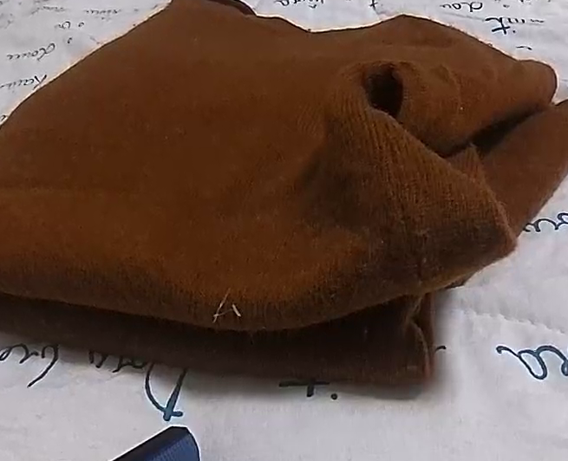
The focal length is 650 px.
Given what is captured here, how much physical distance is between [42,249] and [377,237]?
0.10 m

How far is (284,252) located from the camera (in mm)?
165

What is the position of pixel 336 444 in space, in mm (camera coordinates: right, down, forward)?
(11, 50, 147)

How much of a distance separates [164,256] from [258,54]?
16.4 centimetres

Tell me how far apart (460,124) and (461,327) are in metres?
0.07

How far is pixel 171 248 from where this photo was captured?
0.17 metres

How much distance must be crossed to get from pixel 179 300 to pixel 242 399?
0.099 ft

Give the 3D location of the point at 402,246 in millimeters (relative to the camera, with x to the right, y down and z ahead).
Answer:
(25, 3, 137)

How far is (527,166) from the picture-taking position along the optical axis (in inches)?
8.92

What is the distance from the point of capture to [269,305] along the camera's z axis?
152 millimetres

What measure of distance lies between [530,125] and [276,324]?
0.504 feet

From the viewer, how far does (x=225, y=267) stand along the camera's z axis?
16.5 cm

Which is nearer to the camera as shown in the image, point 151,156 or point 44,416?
point 44,416

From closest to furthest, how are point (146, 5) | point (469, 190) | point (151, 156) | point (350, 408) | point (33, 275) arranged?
point (469, 190), point (350, 408), point (33, 275), point (151, 156), point (146, 5)

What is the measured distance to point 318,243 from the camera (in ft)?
0.53

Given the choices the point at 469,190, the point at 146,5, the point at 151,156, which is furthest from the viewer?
the point at 146,5

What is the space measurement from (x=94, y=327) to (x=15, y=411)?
3.5cm

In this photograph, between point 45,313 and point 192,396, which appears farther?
point 45,313

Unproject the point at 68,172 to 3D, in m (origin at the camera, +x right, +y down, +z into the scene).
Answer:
(-0.074, -0.021, 0.213)

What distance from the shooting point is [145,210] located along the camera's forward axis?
0.19 meters

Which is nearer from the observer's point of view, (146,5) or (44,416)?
(44,416)

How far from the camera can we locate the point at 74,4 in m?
0.62

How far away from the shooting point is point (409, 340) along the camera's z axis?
15.4 cm
